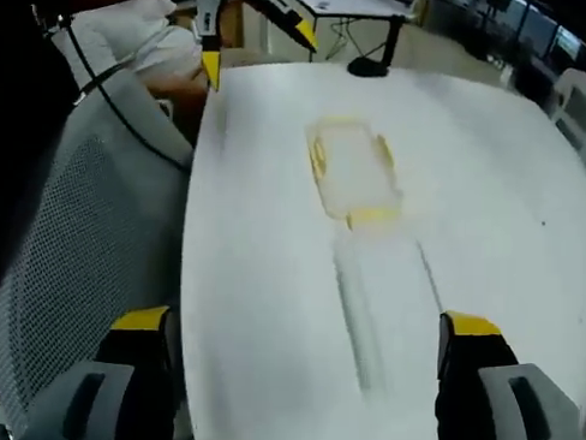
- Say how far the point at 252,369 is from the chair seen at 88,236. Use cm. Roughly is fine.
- about 20 centimeters
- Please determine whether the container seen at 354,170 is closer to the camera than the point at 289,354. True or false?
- false
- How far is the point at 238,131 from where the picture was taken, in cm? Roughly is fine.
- about 38 centimeters
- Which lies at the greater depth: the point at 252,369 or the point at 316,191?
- the point at 316,191
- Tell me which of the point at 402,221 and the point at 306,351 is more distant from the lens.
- the point at 402,221
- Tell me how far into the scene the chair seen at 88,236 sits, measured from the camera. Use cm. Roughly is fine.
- about 18 centimeters
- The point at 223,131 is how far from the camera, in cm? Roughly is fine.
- about 38 centimeters
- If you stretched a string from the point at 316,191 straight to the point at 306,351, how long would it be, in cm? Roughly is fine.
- about 19 centimeters
